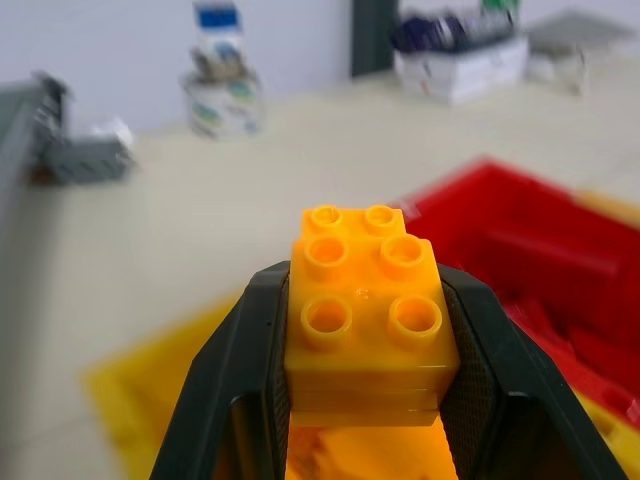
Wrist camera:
Question: Do you think the surface at (585, 269) or the surface at (501, 27) is closer to the camera?
Answer: The surface at (585, 269).

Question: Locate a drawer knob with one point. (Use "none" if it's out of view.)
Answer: none

